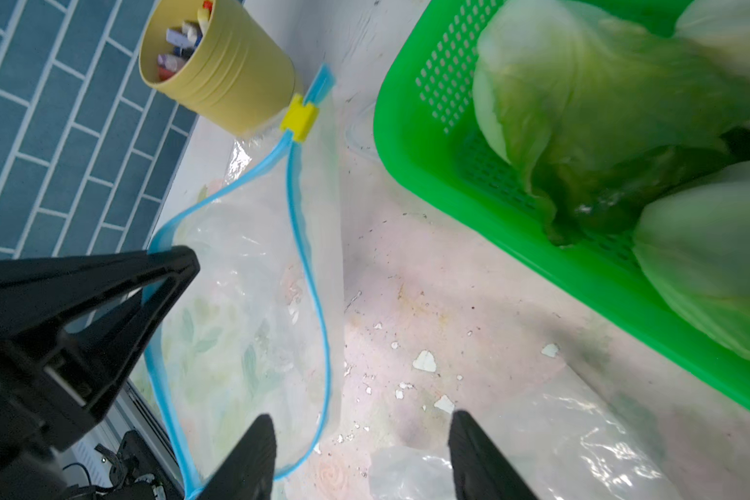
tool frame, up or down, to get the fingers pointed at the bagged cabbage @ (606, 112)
up
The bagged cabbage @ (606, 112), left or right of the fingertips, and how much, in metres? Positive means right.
0.134
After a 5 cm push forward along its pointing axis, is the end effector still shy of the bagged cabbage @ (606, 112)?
Yes.
